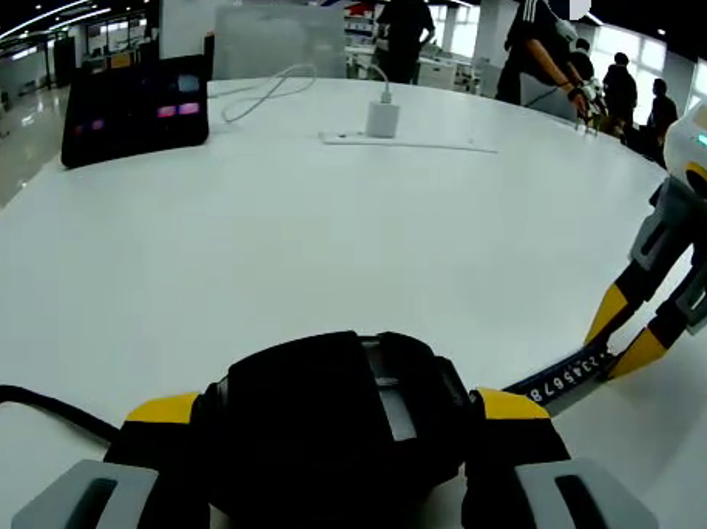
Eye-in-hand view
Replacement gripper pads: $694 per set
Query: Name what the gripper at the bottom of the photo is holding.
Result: A black tape measure case
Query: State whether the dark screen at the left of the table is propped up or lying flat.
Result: The dark screen is propped up.
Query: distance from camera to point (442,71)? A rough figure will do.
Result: about 11 ft
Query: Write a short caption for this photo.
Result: Robot grippers at work on a white table
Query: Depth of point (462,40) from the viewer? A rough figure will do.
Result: about 16 ft
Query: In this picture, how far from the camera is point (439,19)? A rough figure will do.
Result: about 16 ft
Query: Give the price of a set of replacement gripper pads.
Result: $694
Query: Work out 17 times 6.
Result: 102
